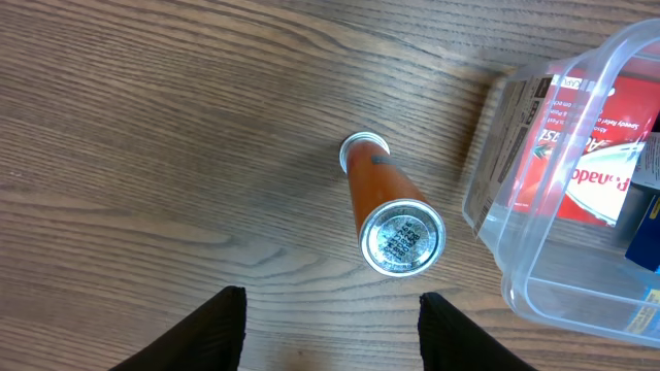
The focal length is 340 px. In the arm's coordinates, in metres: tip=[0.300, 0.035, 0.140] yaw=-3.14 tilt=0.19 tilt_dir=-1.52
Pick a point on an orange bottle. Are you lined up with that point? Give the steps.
Orange bottle: at (399, 226)
Spot straight below the gripper: (333, 179)
Gap right in the picture ≈ 0.024 m
Gap up in the picture ≈ 0.016 m, after correcting for the viewing angle (in raw pixels, the point is below the landing spot)
Picture right, in the arm's axes = (cos(yaw), sin(yaw)) = (cos(-3.14), sin(-3.14)) = (-1.000, -0.002)
Picture up, in the arm's axes = (-sin(yaw), cos(yaw)) = (0.002, -1.000)
Move = gap right × picture right + gap up × picture up = 0.024 × (-1.000, -0.002) + 0.016 × (0.002, -1.000) = (-0.024, -0.016) m
New position = tip + move = (0.300, 0.035) + (-0.024, -0.016) = (0.276, 0.019) m
Length of the move = √((-0.024)² + (-0.016)²) = 0.029 m
Lined up (within 0.02 m)? 0.029 ≥ 0.02, so no
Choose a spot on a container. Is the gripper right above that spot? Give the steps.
Container: at (575, 289)
Spot straight below the gripper: (333, 179)
Gap right in the picture ≈ 0.136 m
Gap up in the picture ≈ -0.043 m
Picture right, in the arm's axes = (cos(yaw), sin(yaw)) = (cos(-3.14), sin(-3.14)) = (-1.000, -0.002)
Picture up, in the arm's axes = (-sin(yaw), cos(yaw)) = (0.002, -1.000)
Move = gap right × picture right + gap up × picture up = 0.136 × (-1.000, -0.002) + (-0.043) × (0.002, -1.000) = (-0.136, 0.043) m
New position = tip + move = (0.300, 0.035) + (-0.136, 0.043) = (0.164, 0.078) m
Length of the move = √((-0.136)² + 0.043²) = 0.143 m
Lined up (within 0.02 m)? 0.143 ≥ 0.02, so no
